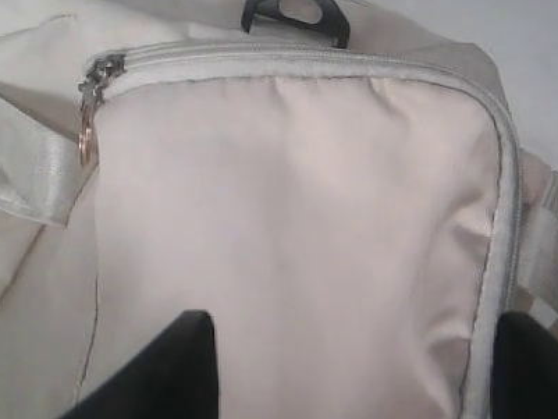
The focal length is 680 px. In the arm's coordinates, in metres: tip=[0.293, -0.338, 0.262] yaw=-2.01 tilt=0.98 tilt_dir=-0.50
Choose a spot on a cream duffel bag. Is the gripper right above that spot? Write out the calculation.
Cream duffel bag: at (302, 170)
Where the gripper would land: below the picture
Offset right in the picture ≈ -0.011 m
Offset up in the picture ≈ 0.106 m
Picture right, in the arm's axes = (cos(yaw), sin(yaw)) = (cos(-2.01), sin(-2.01)) = (-0.425, -0.905)
Picture up, in the arm's axes = (-sin(yaw), cos(yaw)) = (0.905, -0.425)
Move = offset right · picture right + offset up · picture up = -0.011 · (-0.425, -0.905) + 0.106 · (0.905, -0.425) = (0.101, -0.035) m
Target = tip + move = (0.293, -0.338) + (0.101, -0.035) = (0.394, -0.373) m
Length of the move = √(0.101² + (-0.035)²) = 0.107 m
Lined up (within 0.02 m)? 0.107 ≥ 0.02, so no
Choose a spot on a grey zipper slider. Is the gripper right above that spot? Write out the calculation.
Grey zipper slider: at (107, 68)
Where the gripper would land: below the picture
Offset right in the picture ≈ -0.089 m
Offset up in the picture ≈ 0.148 m
Picture right, in the arm's axes = (cos(yaw), sin(yaw)) = (cos(-2.01), sin(-2.01)) = (-0.425, -0.905)
Picture up, in the arm's axes = (-sin(yaw), cos(yaw)) = (0.905, -0.425)
Move = offset right · picture right + offset up · picture up = -0.089 · (-0.425, -0.905) + 0.148 · (0.905, -0.425) = (0.172, 0.018) m
Target = tip + move = (0.293, -0.338) + (0.172, 0.018) = (0.465, -0.320) m
Length of the move = √(0.172² + 0.018²) = 0.173 m
Lined up (within 0.02 m)? 0.173 ≥ 0.02, so no
